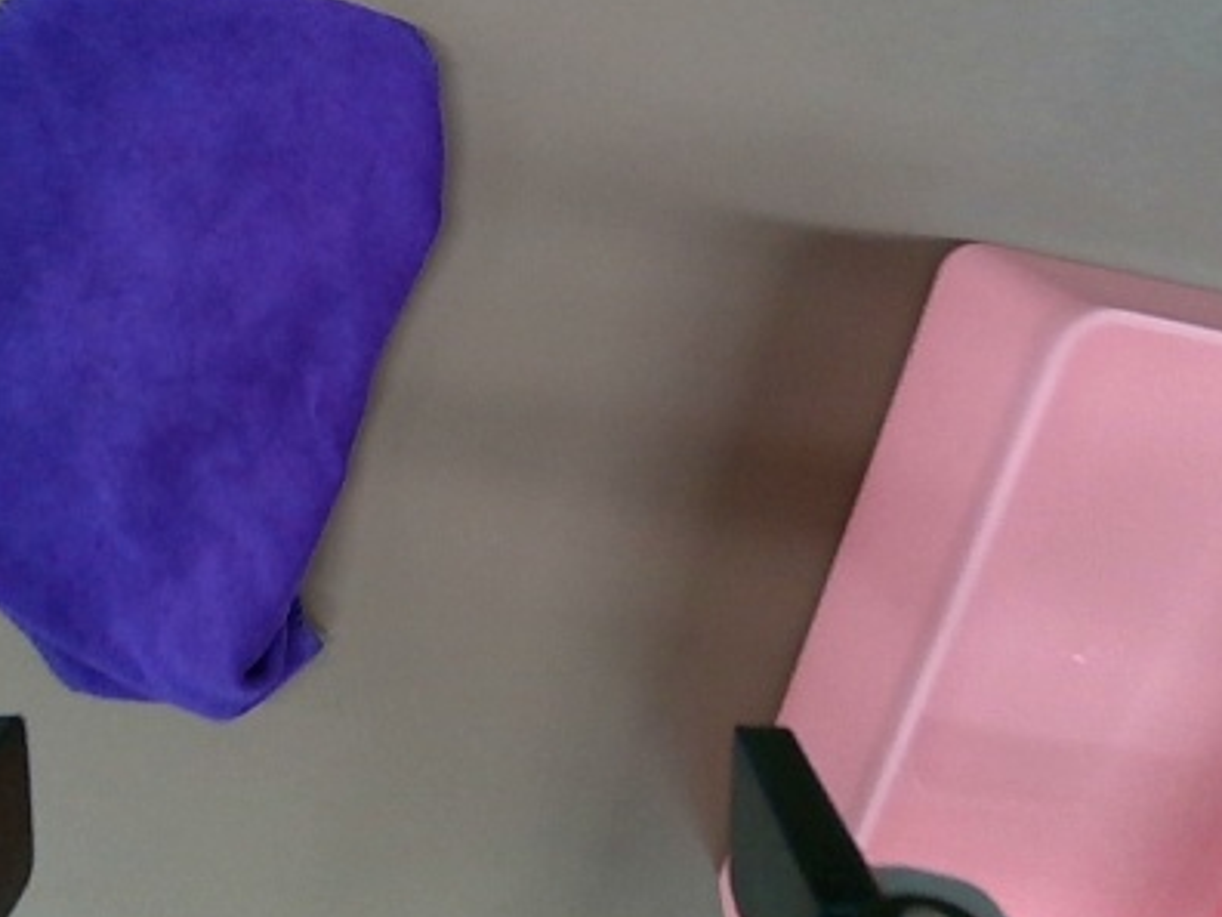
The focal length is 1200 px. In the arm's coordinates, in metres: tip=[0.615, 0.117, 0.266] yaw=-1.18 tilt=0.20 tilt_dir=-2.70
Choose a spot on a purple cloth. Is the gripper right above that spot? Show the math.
Purple cloth: pixel (69, 322)
Where the gripper would land: (422, 258)
Gap right in the picture ≈ -0.124 m
Gap up in the picture ≈ -0.022 m
Picture right, in the arm's axes = (cos(yaw), sin(yaw)) = (cos(-1.18), sin(-1.18)) = (0.381, -0.925)
Picture up, in the arm's axes = (-sin(yaw), cos(yaw)) = (0.925, 0.381)
Move = gap right · picture right + gap up · picture up = -0.124 · (0.381, -0.925) + (-0.022) · (0.925, 0.381) = (-0.068, 0.106) m
Goal = tip + move = (0.615, 0.117) + (-0.068, 0.106) = (0.547, 0.223) m
Length of the move = √((-0.068)² + 0.106²) = 0.126 m
Lined up (within 0.02 m)? 0.126 ≥ 0.02, so no
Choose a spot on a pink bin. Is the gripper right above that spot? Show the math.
Pink bin: pixel (1124, 677)
Where the gripper would land: (422, 258)
Gap right in the picture ≈ 0.278 m
Gap up in the picture ≈ -0.183 m
Picture right, in the arm's axes = (cos(yaw), sin(yaw)) = (cos(-1.18), sin(-1.18)) = (0.381, -0.925)
Picture up, in the arm's axes = (-sin(yaw), cos(yaw)) = (0.925, 0.381)
Move = gap right · picture right + gap up · picture up = 0.278 · (0.381, -0.925) + (-0.183) · (0.925, 0.381) = (-0.063, -0.327) m
Goal = tip + move = (0.615, 0.117) + (-0.063, -0.327) = (0.552, -0.210) m
Length of the move = √((-0.063)² + (-0.327)²) = 0.333 m
Lined up (within 0.02 m)? 0.333 ≥ 0.02, so no
